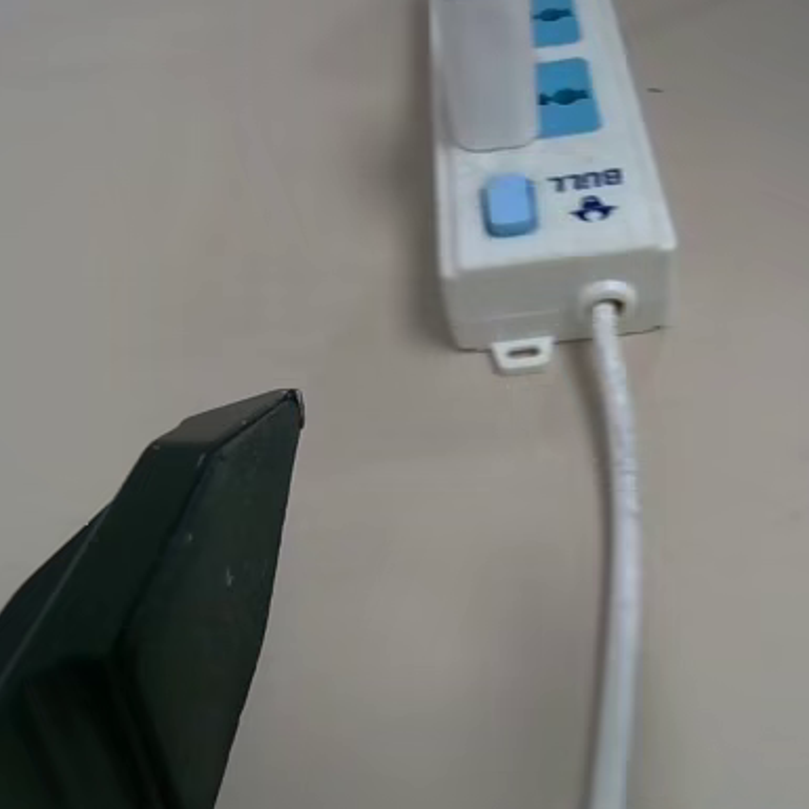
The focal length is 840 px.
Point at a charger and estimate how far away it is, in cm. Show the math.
Position in the image: (484, 32)
Opposite edges: (432, 33), (531, 26)
Apparent span = sqrt((531 - 432)^2 + (33 - 26)^2) = 99 px
Physical span ≈ 2.4 cm
Depth = focal length * physical span / apparent span = 840 * 2.4 / 99 = 20.4 cm
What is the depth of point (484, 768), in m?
0.16
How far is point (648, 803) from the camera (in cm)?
15.3
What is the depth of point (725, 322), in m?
0.21
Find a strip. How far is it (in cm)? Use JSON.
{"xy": [557, 230], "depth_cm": 20.3}
